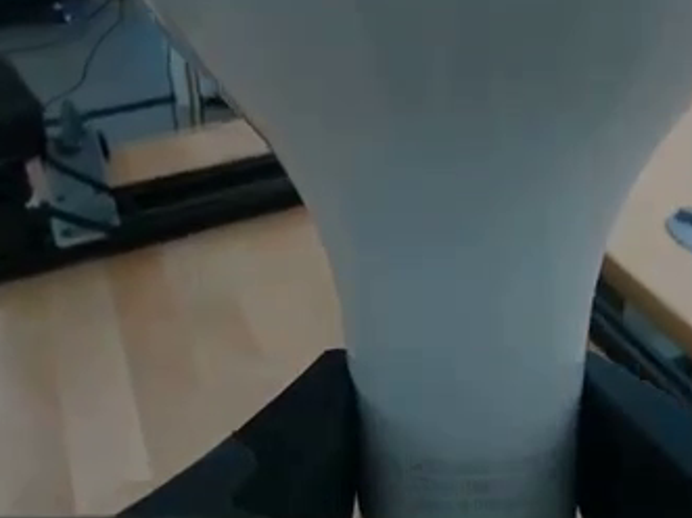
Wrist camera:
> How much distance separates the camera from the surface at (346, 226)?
8.2 cm
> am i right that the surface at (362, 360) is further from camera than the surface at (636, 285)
no
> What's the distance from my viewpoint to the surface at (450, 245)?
7.7 cm
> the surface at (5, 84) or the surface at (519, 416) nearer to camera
the surface at (519, 416)
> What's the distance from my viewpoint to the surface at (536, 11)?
6.1 cm
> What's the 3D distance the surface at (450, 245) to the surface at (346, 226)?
1.3 cm
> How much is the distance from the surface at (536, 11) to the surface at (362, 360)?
4.8 cm
